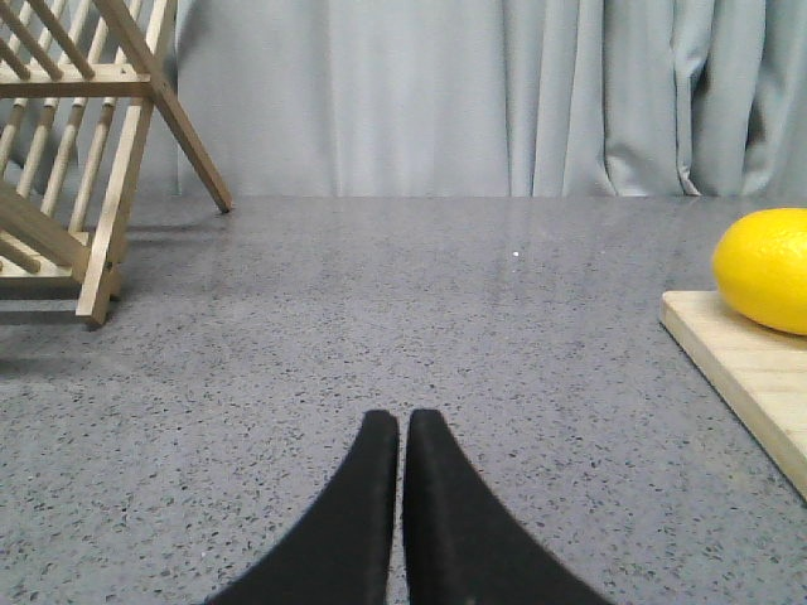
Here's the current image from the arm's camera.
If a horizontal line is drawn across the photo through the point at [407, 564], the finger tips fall above it.
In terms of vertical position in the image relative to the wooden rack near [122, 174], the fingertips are further down.
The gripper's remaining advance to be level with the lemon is 195 millimeters.
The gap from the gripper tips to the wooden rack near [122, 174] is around 375 millimeters.
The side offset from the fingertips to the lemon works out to 185 millimeters right.
